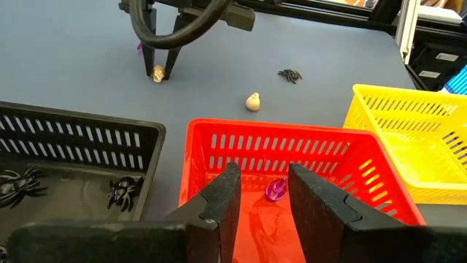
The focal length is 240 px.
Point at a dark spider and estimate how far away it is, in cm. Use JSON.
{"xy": [290, 74], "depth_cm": 32.6}
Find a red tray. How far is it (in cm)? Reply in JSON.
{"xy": [306, 146], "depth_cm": 19.9}
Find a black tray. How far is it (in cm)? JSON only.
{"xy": [88, 135], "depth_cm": 17.3}
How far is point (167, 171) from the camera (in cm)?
20.9
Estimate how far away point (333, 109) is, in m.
0.298
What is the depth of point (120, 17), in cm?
35.5
